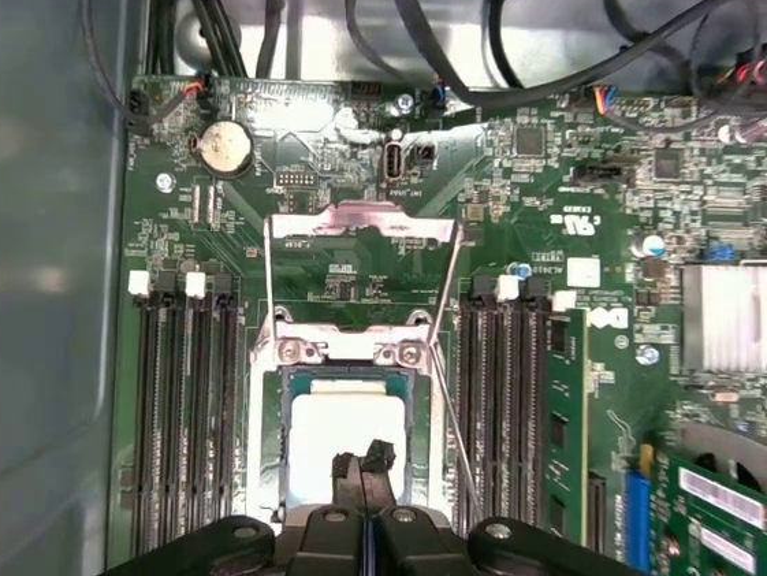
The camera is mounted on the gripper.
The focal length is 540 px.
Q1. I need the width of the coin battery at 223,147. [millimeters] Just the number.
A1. 22

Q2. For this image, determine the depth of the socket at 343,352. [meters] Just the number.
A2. 0.208

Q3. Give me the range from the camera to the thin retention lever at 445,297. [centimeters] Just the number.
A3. 21.4

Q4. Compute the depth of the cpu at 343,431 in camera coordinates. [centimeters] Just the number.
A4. 20.4

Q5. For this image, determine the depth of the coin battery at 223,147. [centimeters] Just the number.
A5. 21.2

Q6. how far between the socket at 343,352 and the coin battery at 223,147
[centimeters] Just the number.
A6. 9.2

